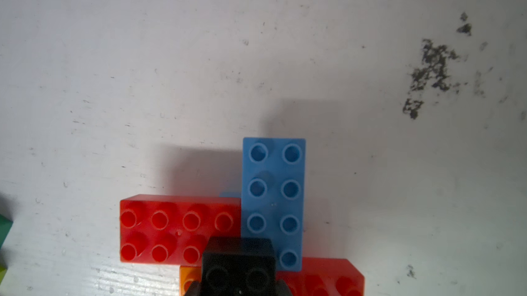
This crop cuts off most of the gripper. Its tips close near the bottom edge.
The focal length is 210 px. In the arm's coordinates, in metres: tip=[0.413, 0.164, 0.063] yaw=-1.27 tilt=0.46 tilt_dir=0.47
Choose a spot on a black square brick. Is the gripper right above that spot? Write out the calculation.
Black square brick: at (239, 277)
Where the gripper would land: (238, 291)
Error right in the image ≈ 0.001 m
Error up in the image ≈ 0.012 m
Image right, in the arm's axes = (cos(yaw), sin(yaw)) = (cos(-1.27), sin(-1.27)) = (0.296, -0.955)
Image up, in the arm's axes = (-sin(yaw), cos(yaw)) = (0.955, 0.296)
Move = error right · image right + error up · image up = 0.001 · (0.296, -0.955) + 0.012 · (0.955, 0.296) = (0.012, 0.003) m
New position = tip + move = (0.413, 0.164) + (0.012, 0.003) = (0.425, 0.167) m
Distance to move = √(0.012² + 0.003²) = 0.012 m
Lined up (within 0.02 m)? 0.012 < 0.02, so yes
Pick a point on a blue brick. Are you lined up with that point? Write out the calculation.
Blue brick: at (274, 198)
Where the gripper would land: (238, 291)
Error right in the image ≈ 0.016 m
Error up in the image ≈ 0.039 m
Image right, in the arm's axes = (cos(yaw), sin(yaw)) = (cos(-1.27), sin(-1.27)) = (0.296, -0.955)
Image up, in the arm's axes = (-sin(yaw), cos(yaw)) = (0.955, 0.296)
Move = error right · image right + error up · image up = 0.016 · (0.296, -0.955) + 0.039 · (0.955, 0.296) = (0.042, -0.004) m
New position = tip + move = (0.413, 0.164) + (0.042, -0.004) = (0.455, 0.160) m
Distance to move = √(0.042² + (-0.004)²) = 0.042 m
Lined up (within 0.02 m)? 0.042 ≥ 0.02, so no
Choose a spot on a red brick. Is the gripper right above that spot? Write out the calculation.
Red brick: at (179, 228)
Where the gripper would land: (238, 291)
Error right in the image ≈ -0.033 m
Error up in the image ≈ 0.023 m
Image right, in the arm's axes = (cos(yaw), sin(yaw)) = (cos(-1.27), sin(-1.27)) = (0.296, -0.955)
Image up, in the arm's axes = (-sin(yaw), cos(yaw)) = (0.955, 0.296)
Move = error right · image right + error up · image up = -0.033 · (0.296, -0.955) + 0.023 · (0.955, 0.296) = (0.012, 0.038) m
New position = tip + move = (0.413, 0.164) + (0.012, 0.038) = (0.425, 0.202) m
Distance to move = √(0.012² + 0.038²) = 0.040 m
Lined up (within 0.02 m)? 0.040 ≥ 0.02, so no
